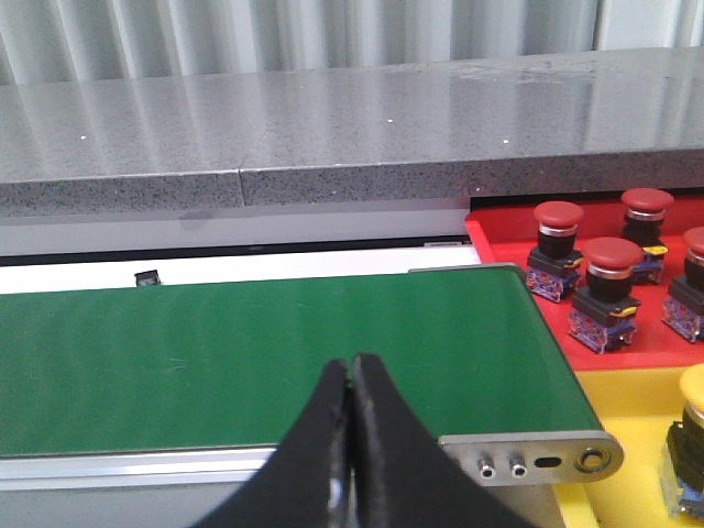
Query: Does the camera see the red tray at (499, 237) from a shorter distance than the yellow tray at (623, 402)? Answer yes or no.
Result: no
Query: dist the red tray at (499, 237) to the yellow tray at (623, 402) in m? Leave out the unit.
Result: 0.239
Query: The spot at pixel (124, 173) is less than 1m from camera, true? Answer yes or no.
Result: yes
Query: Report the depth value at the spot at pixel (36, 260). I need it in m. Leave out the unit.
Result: 0.588
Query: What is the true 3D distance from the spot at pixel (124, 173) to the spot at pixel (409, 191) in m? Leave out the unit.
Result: 0.278
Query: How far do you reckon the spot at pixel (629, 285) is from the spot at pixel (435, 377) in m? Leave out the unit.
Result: 0.179
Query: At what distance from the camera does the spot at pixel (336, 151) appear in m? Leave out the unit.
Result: 0.554
